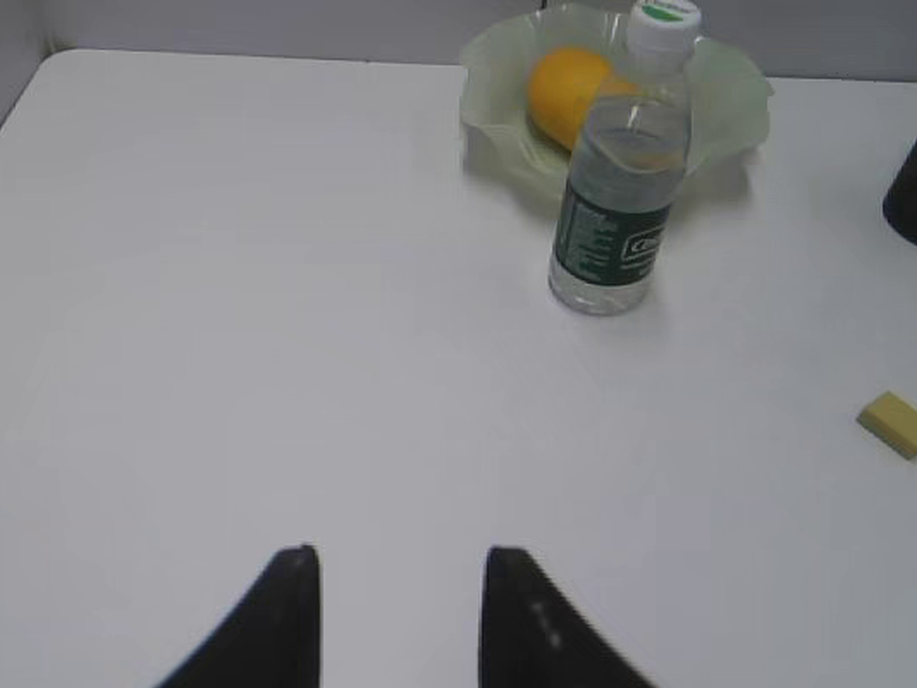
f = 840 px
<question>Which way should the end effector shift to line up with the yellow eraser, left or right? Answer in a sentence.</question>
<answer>The answer is right.</answer>
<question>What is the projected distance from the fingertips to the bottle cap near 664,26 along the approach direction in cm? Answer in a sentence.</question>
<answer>It's 31.5 centimetres.</answer>
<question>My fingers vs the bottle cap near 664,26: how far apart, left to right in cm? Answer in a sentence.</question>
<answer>That's 12.3 centimetres to the right.</answer>
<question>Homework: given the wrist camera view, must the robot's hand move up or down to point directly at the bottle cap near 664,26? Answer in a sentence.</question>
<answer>Move the hand up.</answer>
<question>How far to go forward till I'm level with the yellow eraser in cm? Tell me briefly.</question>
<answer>Still 30.4 centimetres.</answer>
